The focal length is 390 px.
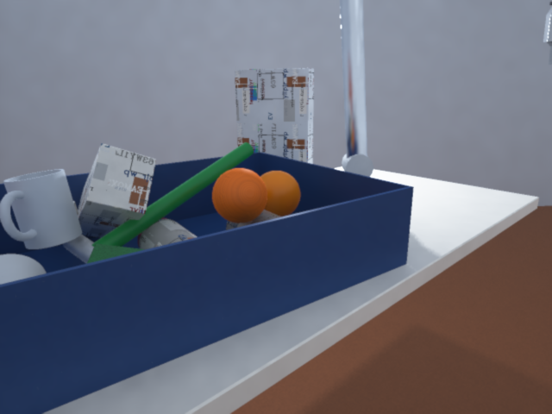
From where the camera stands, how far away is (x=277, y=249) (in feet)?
1.409

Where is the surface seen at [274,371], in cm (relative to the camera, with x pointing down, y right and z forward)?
(16.4, -0.1, 38.6)

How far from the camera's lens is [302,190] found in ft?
2.473

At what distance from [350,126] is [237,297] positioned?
45.4 centimetres

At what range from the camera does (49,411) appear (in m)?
0.325

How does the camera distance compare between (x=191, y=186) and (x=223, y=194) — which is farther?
(x=191, y=186)

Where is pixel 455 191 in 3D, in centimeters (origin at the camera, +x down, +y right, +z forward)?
(-4.0, 45.6, 98.2)

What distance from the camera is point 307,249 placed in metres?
0.456

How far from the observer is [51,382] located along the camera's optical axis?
1.054ft

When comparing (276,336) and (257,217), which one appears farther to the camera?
(257,217)

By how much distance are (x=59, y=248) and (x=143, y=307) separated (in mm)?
384

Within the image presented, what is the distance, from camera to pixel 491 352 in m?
1.629

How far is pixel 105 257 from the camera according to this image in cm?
41.6

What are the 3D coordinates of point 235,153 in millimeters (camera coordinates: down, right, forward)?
(-90, -68, 655)

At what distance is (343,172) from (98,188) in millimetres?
376

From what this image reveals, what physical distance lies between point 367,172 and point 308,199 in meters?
0.129

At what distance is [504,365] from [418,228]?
3.946 feet

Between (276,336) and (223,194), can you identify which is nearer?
(276,336)

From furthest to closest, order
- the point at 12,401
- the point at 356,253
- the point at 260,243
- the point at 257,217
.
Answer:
1. the point at 257,217
2. the point at 356,253
3. the point at 260,243
4. the point at 12,401

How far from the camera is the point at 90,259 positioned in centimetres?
40.8

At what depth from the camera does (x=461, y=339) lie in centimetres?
171.4

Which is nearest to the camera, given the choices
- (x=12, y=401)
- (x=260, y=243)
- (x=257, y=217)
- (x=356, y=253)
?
(x=12, y=401)

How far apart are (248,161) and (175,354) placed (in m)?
0.523
